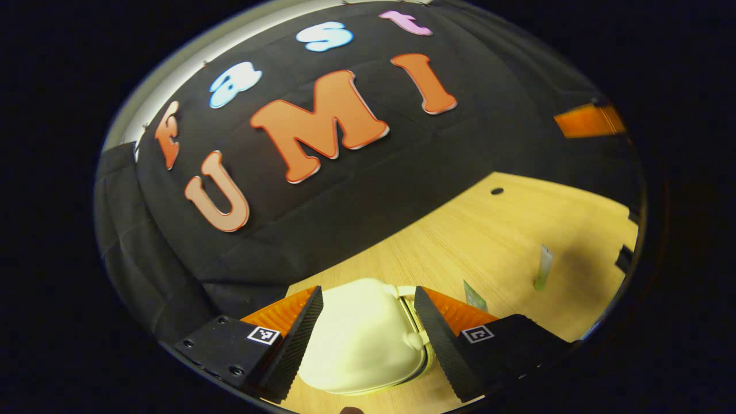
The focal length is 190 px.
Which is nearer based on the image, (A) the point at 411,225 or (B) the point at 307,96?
(B) the point at 307,96

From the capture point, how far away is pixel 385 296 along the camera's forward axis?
0.308m

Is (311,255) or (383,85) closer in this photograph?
(383,85)

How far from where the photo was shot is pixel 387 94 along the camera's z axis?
491mm

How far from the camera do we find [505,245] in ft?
1.203

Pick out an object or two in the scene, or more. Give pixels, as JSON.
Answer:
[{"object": "wooden table", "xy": [517, 230]}, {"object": "small cream suitcase", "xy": [362, 339]}]

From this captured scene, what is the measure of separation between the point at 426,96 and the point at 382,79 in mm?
162

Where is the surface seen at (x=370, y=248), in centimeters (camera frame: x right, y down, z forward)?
(1.4, 18.1, 75.8)

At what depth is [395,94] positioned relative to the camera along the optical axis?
490mm

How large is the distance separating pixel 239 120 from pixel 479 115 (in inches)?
33.04

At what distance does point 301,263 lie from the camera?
736mm

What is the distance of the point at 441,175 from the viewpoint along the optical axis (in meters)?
0.644

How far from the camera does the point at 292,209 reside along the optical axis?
61.9cm

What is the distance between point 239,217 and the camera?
23.38 inches

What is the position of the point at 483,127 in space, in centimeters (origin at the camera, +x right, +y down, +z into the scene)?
(42.1, -34.2, 50.7)

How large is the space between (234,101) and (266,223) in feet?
1.793

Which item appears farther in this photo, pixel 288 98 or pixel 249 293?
pixel 249 293

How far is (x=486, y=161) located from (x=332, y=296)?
73.6 cm
